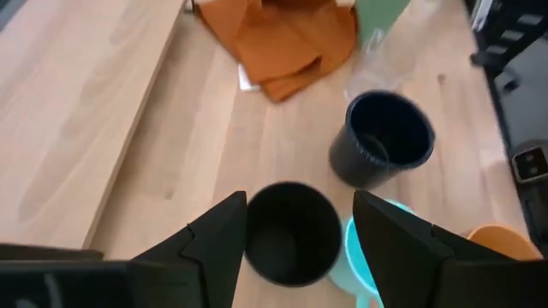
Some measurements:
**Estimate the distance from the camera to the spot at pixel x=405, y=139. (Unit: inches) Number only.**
13.4

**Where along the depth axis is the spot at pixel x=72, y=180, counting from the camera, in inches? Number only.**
11.0

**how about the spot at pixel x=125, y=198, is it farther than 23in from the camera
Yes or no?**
No.

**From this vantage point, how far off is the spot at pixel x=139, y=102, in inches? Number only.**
12.9

